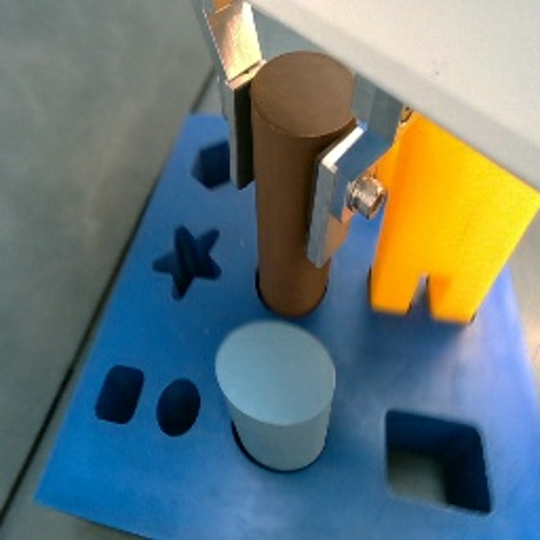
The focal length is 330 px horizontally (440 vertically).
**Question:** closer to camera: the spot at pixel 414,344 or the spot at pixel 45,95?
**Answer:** the spot at pixel 414,344

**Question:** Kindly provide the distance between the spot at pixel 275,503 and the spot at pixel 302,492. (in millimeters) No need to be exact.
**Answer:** 12 mm

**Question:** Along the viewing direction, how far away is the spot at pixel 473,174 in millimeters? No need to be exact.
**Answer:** 121 mm

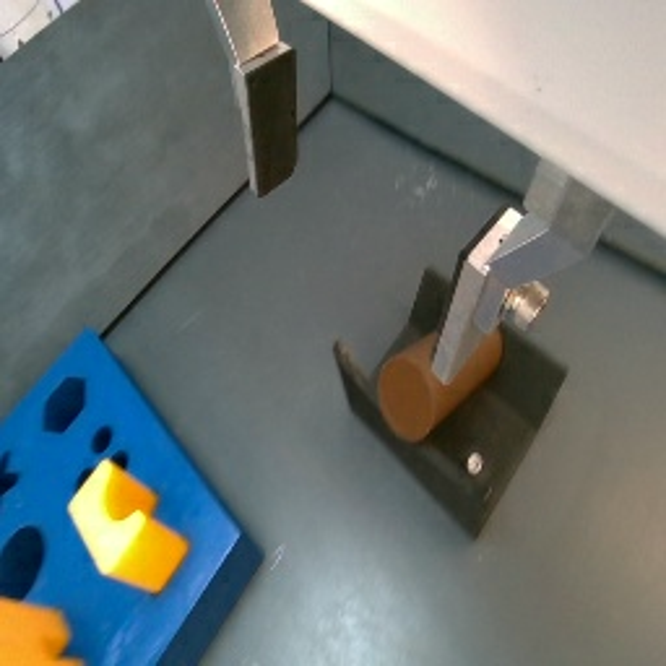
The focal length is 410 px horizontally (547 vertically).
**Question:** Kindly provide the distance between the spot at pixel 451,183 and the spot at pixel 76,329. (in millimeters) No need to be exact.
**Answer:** 408 mm

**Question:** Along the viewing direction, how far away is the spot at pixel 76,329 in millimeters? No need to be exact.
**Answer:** 424 mm

